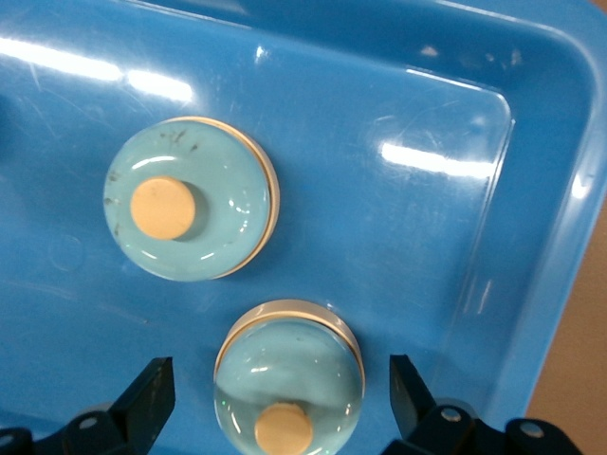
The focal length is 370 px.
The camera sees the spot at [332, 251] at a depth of 6.1 inches.
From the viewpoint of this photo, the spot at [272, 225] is 5.8 inches away.
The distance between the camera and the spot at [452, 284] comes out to 6.1 inches.
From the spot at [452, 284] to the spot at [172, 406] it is 5.0 inches.
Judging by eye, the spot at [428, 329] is 6.3 inches from the camera.
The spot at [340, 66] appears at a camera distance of 5.7 inches.
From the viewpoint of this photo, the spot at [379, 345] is 6.4 inches away.
